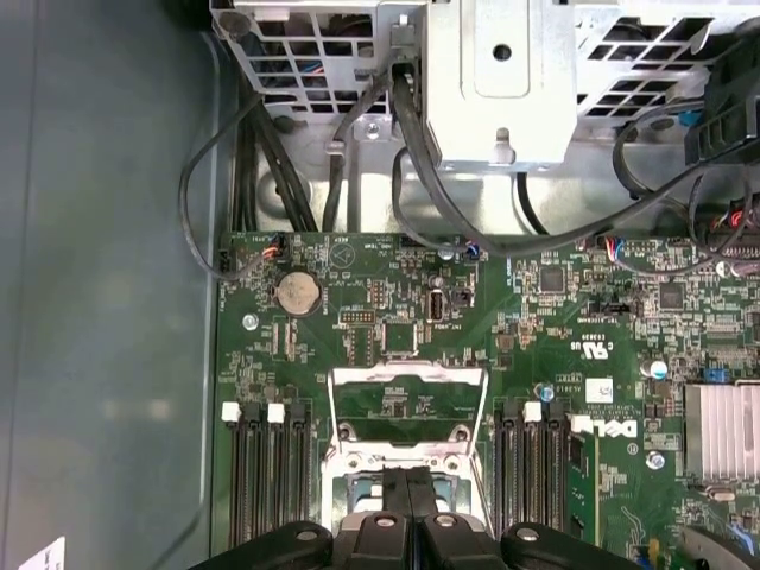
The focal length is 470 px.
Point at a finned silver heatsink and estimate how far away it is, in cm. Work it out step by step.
Location: (721, 412)
Edges: (722, 386), (722, 479)
Span in pixels = 479 - 386 = 93 px
Physical span ≈ 4.2 cm
Distance = focal length * physical span / span in pixels = 470 * 4.2 / 93 = 21.2 cm
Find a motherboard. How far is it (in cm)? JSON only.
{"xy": [571, 392], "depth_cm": 22.3}
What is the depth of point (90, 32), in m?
0.128
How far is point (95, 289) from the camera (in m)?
0.132
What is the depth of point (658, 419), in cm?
22.2
